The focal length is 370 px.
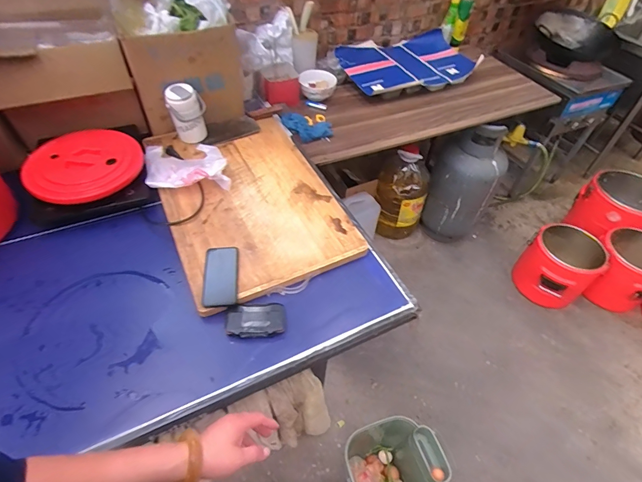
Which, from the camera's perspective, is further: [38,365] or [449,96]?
[449,96]

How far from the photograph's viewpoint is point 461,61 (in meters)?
1.714

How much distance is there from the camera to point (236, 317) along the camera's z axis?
811 millimetres

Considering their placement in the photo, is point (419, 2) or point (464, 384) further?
point (419, 2)

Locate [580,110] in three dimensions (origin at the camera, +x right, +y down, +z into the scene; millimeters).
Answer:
(1346, -674, 1922)

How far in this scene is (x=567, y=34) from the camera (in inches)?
79.32

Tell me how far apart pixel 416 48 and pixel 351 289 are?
1.407m

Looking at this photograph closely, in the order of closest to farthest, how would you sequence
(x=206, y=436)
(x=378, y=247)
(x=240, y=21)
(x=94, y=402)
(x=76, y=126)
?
(x=206, y=436) → (x=94, y=402) → (x=76, y=126) → (x=240, y=21) → (x=378, y=247)

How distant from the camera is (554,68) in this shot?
186.0 cm

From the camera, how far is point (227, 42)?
3.588 ft

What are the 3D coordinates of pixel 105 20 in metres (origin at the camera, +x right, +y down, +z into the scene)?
(-0.626, -0.639, 1.077)

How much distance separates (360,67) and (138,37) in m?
0.895

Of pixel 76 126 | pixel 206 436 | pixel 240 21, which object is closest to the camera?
pixel 206 436

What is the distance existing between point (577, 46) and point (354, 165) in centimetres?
133.0

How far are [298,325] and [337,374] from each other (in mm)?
785

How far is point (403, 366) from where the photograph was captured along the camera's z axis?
1.579 meters

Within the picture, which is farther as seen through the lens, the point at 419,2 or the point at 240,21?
the point at 419,2

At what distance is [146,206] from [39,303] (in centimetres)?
34.2

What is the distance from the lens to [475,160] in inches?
64.51

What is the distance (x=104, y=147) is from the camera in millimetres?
1087

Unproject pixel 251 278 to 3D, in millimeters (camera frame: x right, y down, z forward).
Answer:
(-162, 88, 865)

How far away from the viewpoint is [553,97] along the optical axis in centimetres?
161.8

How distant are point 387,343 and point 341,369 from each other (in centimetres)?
26.9
